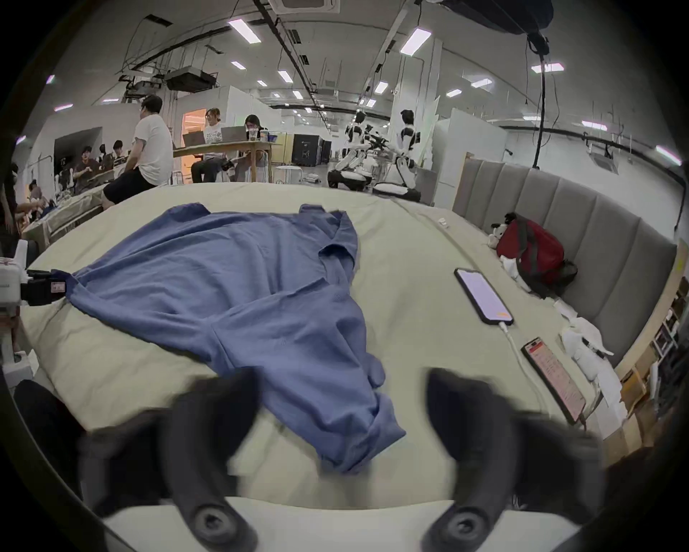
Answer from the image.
* **far object point <401, 161> vs point <408, 448>:** point <401, 161>
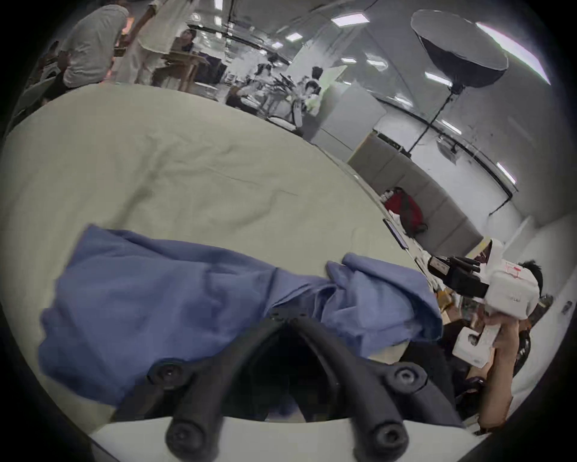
* **far object point <301, 233> vs point <195, 236>:** point <301, 233>
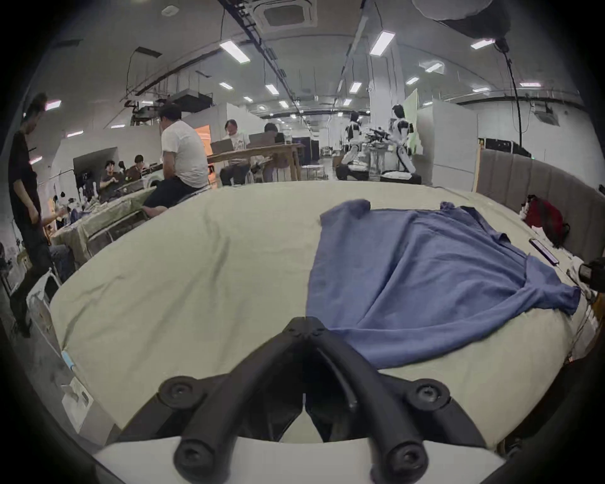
* **far object point <407, 216> vs point <248, 101>:** point <248, 101>
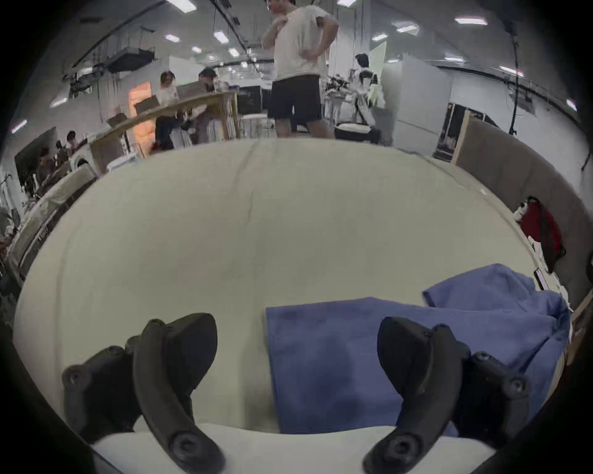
* **far object point <194, 264> vs point <275, 364>:** point <194, 264>
